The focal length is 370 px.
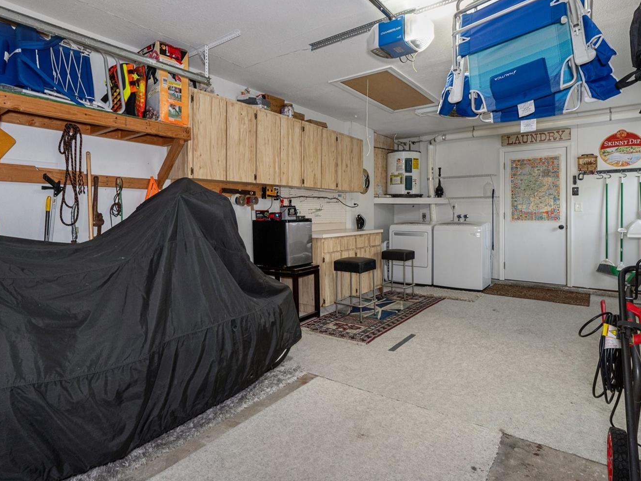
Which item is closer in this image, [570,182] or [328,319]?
[328,319]

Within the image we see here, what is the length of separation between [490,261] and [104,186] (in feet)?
18.6

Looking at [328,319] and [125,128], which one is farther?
[328,319]

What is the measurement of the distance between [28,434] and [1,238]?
35.6 inches

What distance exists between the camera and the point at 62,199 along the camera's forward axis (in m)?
2.54

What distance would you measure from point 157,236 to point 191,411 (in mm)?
989

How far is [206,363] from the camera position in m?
2.05

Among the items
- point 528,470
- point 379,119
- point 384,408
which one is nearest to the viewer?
point 528,470

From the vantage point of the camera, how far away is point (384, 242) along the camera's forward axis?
671 cm

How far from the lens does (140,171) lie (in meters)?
3.14

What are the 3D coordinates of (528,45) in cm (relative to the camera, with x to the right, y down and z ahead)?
(114, -107, 207)

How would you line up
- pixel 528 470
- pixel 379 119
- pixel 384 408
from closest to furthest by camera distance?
pixel 528 470 < pixel 384 408 < pixel 379 119

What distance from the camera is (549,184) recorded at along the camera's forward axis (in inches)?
235

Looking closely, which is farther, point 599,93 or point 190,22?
point 190,22

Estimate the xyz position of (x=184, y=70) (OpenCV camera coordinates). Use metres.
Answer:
(-1.12, -1.40, 2.94)

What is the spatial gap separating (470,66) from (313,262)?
276 centimetres

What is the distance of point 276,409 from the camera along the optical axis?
231cm

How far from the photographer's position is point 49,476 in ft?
4.90

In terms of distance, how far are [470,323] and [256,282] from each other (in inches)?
105

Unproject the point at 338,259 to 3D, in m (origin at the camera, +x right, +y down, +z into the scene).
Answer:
(0.21, 0.23, 4.66)

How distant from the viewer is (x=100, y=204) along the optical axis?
2845mm

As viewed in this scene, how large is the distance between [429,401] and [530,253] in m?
4.66

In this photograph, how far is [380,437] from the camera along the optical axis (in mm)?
2049
